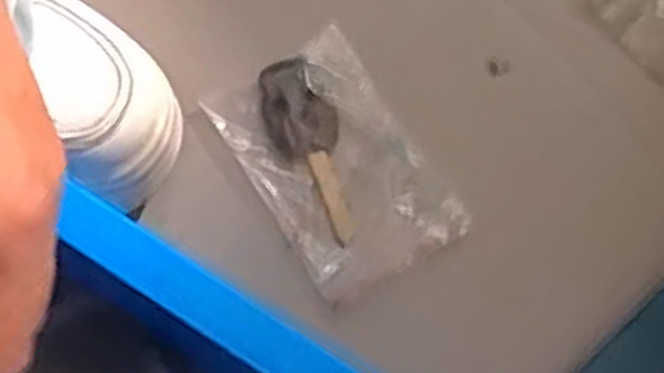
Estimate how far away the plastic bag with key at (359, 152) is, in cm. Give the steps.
Edges: (279, 60), (410, 265)
Actual span ~ 11.5 cm
Span in pixels = sqrt((410 - 279)**2 + (265 - 60)**2) = 243 px
Focal length ~ 950 px
Depth = focal length * actual span / span in pixels = 950 * 11.5 / 243 = 45.0 cm
